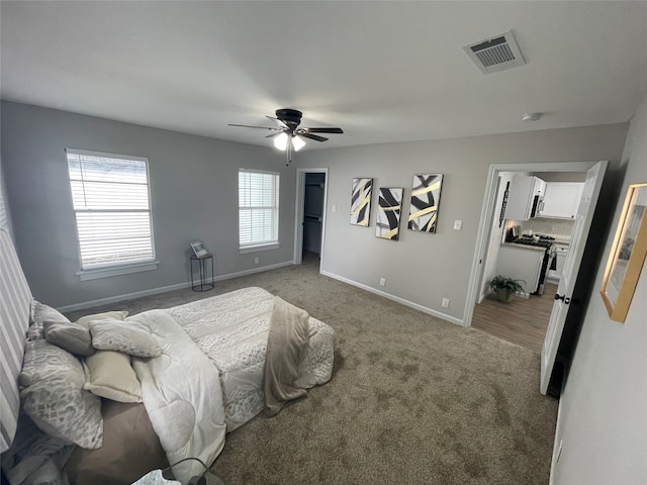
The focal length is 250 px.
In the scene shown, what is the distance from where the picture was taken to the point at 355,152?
4.20m

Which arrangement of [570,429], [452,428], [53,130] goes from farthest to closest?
[53,130]
[452,428]
[570,429]

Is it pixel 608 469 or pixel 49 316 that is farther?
pixel 49 316

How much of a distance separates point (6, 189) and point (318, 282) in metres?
4.01

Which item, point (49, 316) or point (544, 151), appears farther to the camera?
point (544, 151)

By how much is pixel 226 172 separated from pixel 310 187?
2.65 metres

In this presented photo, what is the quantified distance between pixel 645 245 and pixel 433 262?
2.63 m

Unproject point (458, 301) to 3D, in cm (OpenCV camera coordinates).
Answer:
(180, 79, 334)

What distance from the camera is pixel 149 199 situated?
11.6ft

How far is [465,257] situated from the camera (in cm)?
323

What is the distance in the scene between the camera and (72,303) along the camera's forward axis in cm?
316

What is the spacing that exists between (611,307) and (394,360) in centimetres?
180

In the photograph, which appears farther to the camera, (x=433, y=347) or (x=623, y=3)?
(x=433, y=347)

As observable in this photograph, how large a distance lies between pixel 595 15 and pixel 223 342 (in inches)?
104

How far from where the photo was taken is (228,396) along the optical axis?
172 cm

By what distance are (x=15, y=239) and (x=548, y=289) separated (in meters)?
7.98

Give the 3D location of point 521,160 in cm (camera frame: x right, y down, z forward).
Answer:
(215, -89, 273)

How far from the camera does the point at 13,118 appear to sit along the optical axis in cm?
258

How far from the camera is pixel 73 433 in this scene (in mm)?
1131

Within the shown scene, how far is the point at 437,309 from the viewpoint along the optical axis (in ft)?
11.6

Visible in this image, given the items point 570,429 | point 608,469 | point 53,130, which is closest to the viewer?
point 608,469

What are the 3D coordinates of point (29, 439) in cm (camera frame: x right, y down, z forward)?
(-129, 86, 110)

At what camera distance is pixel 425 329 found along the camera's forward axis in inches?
126
